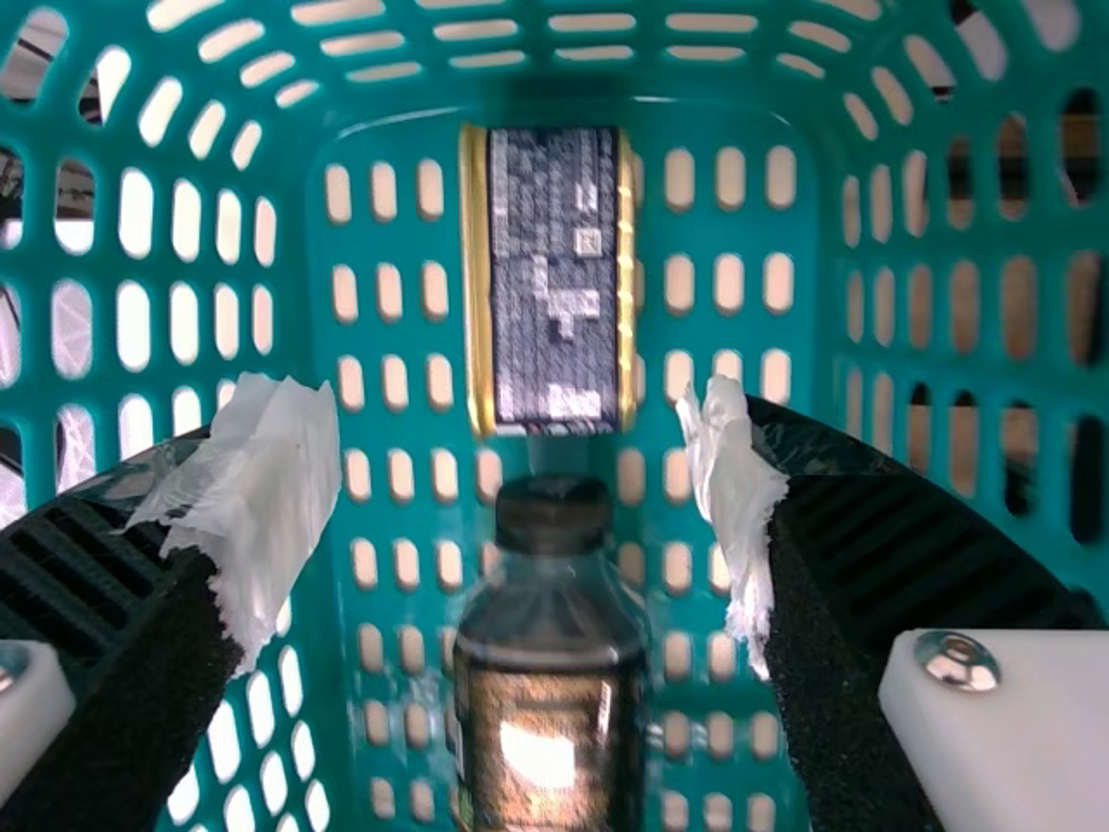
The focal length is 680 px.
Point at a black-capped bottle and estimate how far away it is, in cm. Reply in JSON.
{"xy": [550, 695], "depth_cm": 20.1}
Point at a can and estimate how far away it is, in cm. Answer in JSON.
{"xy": [555, 278], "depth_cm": 19.5}
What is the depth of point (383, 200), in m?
0.247
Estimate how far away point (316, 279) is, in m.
0.253
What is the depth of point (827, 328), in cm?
23.5
